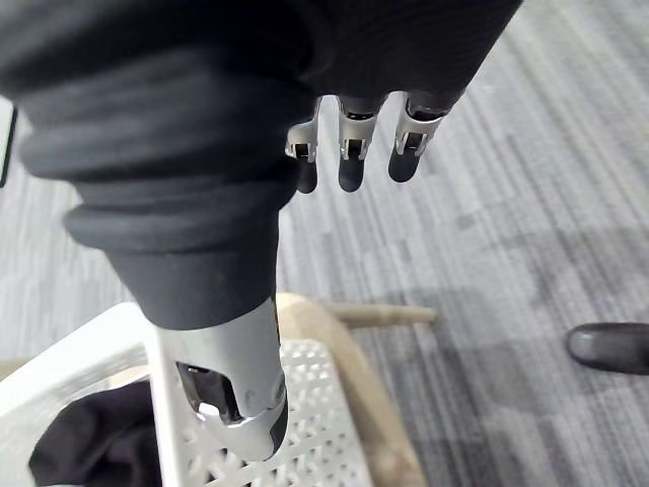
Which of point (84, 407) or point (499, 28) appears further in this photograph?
point (84, 407)

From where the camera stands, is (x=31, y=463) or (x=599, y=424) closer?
(x=31, y=463)

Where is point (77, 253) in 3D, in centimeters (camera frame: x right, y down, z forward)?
(-117.6, -1.0, 150.1)

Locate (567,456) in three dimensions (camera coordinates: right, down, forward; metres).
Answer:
(0.379, 0.303, 0.452)

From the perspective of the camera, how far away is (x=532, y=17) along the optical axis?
2.005ft

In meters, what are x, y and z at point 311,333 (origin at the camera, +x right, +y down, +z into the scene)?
(-0.004, 0.066, 0.258)

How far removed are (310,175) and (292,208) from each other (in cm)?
70.8

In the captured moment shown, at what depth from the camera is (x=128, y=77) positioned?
40 mm

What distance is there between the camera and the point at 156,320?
61mm

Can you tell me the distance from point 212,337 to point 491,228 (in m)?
0.622

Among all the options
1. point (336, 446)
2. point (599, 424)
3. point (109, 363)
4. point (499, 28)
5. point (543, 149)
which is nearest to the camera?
point (499, 28)

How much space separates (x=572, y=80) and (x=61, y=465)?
873 mm

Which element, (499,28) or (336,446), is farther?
(336,446)

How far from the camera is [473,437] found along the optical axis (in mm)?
520

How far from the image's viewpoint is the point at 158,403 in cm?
12.1

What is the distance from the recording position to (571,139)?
1.764 feet

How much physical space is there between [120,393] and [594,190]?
702mm

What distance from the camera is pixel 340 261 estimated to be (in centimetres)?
73.9

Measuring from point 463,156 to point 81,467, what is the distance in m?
0.712

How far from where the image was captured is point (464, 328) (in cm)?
56.2

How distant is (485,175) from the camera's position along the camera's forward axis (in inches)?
23.47

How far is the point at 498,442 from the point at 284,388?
0.585m

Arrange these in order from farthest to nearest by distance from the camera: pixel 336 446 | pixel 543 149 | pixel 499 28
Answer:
1. pixel 543 149
2. pixel 336 446
3. pixel 499 28
